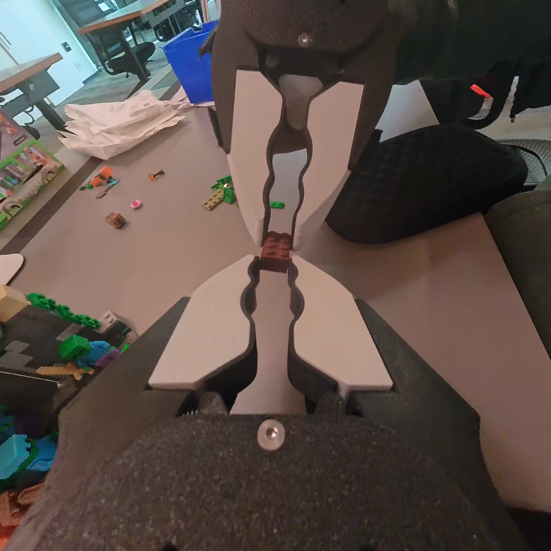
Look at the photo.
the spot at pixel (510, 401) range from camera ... 13 cm.
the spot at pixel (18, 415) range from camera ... 16 cm.
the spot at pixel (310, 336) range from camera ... 8 cm.
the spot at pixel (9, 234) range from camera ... 37 cm.
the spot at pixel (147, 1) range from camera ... 242 cm.
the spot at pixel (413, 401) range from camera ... 6 cm.
